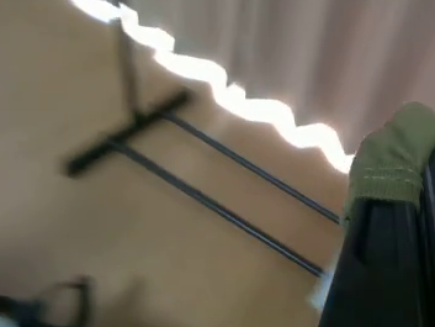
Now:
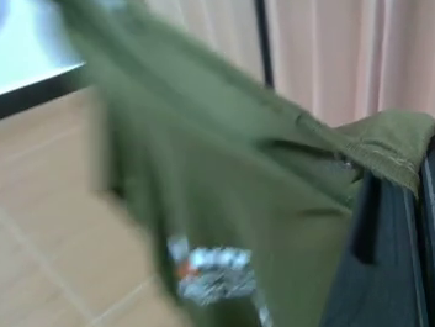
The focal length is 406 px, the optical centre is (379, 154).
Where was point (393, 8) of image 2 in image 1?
out of view
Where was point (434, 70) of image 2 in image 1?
out of view
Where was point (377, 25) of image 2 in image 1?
out of view
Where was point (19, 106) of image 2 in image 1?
out of view
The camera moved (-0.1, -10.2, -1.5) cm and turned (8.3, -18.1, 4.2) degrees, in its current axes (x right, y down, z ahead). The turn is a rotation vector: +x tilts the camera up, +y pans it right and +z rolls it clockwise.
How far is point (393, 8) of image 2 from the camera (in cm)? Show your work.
Match in image 1: out of view, so can't triangulate
Depth ≈ 85.2 cm
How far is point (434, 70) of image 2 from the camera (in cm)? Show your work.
Match in image 1: out of view, so can't triangulate
Depth ≈ 92.0 cm
